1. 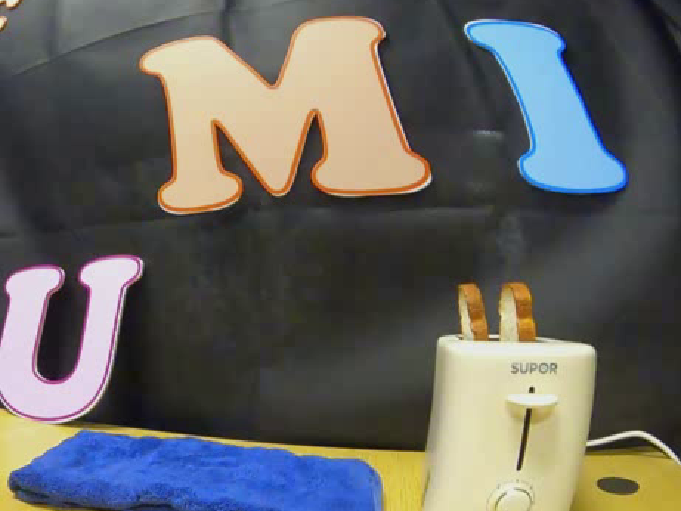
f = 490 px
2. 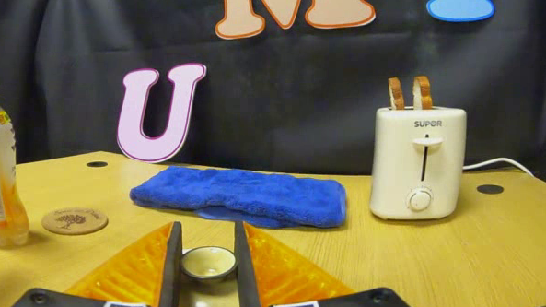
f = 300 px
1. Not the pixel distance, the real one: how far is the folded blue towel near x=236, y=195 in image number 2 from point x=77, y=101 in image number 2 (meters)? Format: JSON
{"value_m": 0.840}
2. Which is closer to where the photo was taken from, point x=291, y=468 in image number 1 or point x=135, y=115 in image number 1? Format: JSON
{"value": "point x=291, y=468 in image number 1"}
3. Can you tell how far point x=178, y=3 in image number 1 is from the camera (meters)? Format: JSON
{"value_m": 0.722}
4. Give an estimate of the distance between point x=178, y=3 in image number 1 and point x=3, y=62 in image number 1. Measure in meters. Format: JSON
{"value_m": 0.432}
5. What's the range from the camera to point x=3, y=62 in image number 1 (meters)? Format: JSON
{"value_m": 0.771}
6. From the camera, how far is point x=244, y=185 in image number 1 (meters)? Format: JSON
{"value_m": 0.675}
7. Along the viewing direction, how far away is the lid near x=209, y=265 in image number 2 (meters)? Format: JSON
{"value_m": 0.126}
